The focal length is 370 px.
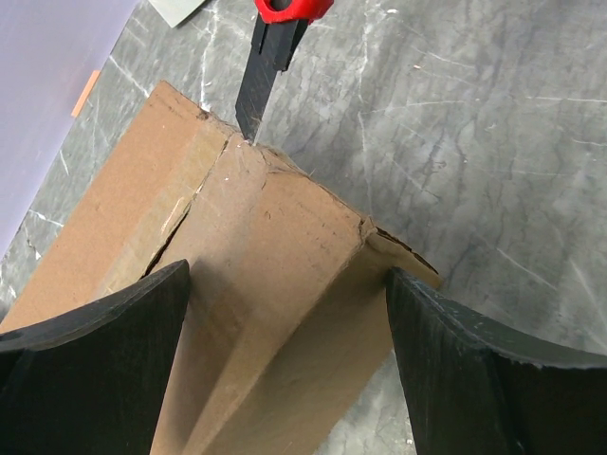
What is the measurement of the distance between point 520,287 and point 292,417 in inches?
4.81

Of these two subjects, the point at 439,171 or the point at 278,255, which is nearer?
the point at 278,255

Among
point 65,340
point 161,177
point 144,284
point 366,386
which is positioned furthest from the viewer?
point 366,386

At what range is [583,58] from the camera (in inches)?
7.53

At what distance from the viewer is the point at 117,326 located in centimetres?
9.1

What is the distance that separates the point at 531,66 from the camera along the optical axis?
20.4 cm

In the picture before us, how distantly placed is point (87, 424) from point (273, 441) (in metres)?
0.096

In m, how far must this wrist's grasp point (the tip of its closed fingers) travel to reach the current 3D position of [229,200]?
0.038

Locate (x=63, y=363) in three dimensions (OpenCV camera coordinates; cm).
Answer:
(-4.6, 2.6, 7.1)

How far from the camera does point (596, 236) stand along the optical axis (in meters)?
0.167

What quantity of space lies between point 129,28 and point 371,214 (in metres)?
0.480

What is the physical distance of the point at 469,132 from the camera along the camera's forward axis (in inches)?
8.34

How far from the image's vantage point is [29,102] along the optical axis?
0.504 m

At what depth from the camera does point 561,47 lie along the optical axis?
199mm

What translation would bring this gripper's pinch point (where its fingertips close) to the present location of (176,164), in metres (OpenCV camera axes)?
(-0.053, -0.048, 0.025)

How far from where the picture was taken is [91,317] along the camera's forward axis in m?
0.090

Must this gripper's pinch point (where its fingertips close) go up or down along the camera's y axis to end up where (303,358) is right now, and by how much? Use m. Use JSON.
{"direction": "down", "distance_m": 0.029}

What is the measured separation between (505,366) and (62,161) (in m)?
0.578

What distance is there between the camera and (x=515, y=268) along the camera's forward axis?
0.180 metres

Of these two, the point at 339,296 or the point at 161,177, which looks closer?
the point at 339,296

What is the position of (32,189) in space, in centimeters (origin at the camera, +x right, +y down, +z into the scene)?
(-39.5, -6.0, 53.7)

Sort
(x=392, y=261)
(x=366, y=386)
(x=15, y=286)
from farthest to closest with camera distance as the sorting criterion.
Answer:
1. (x=15, y=286)
2. (x=366, y=386)
3. (x=392, y=261)

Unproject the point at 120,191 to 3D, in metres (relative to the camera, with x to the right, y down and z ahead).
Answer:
(-0.094, -0.020, 0.190)

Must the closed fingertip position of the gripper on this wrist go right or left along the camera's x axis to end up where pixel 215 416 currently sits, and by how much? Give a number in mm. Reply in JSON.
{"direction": "left", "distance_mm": 23}

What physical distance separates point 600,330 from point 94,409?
0.620 ft

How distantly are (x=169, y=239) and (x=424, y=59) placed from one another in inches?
7.79

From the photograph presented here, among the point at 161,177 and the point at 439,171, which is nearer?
the point at 161,177
